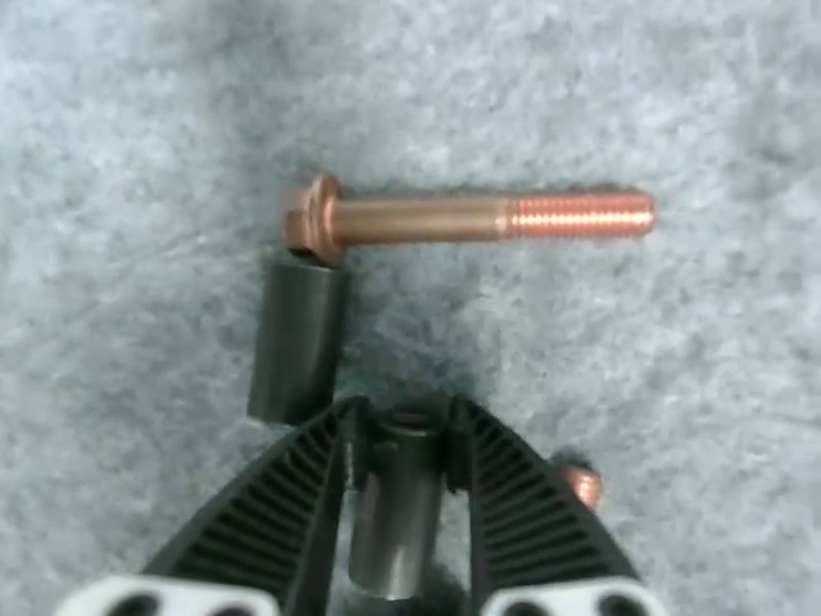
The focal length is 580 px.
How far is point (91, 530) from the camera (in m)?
0.151
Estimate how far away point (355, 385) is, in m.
0.135
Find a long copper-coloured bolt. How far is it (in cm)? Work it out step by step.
Position in the image: (468, 218)
Edges: (285, 218), (640, 234)
Size in pixels = √((640 − 285)² + (234 − 218)²) = 355 px
Physical size ≈ 7.5 cm
Distance from the camera = focal length × physical size / size in pixels = 580 × 7.5 / 355 = 12.3 cm
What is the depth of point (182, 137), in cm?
14.9
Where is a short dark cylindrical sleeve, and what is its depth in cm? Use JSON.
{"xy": [400, 515], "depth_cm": 11.3}
